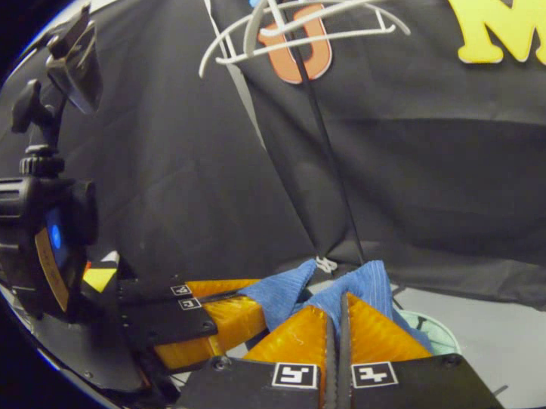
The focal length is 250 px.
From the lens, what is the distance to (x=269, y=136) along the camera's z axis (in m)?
0.93

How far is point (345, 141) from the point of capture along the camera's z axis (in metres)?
0.69

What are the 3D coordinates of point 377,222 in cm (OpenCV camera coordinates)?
(36.3, 7.6, 79.3)

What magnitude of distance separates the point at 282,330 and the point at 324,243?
1.04m

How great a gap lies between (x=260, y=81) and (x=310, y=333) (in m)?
0.90

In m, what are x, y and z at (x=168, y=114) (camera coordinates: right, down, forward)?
(-0.495, -0.442, 0.957)

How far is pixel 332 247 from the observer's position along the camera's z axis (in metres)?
1.09

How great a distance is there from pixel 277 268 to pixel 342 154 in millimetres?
750

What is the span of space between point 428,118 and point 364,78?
0.21 meters

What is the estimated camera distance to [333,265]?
107.7 cm

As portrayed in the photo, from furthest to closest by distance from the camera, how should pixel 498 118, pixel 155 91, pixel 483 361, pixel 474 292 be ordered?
pixel 155 91 > pixel 474 292 > pixel 483 361 > pixel 498 118

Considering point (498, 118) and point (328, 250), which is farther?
point (328, 250)

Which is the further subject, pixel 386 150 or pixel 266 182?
pixel 266 182

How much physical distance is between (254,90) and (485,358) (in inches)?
56.20

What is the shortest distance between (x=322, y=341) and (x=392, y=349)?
3.0cm

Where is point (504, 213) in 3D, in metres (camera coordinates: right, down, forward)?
(0.635, 0.034, 0.447)

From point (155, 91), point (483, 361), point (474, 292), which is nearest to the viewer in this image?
point (483, 361)

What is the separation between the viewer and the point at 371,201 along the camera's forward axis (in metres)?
0.75

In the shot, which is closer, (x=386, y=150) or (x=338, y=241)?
(x=386, y=150)

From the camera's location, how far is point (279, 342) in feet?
0.29

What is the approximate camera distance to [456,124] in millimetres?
430

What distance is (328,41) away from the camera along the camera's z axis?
53.5 cm

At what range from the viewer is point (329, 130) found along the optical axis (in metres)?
0.71
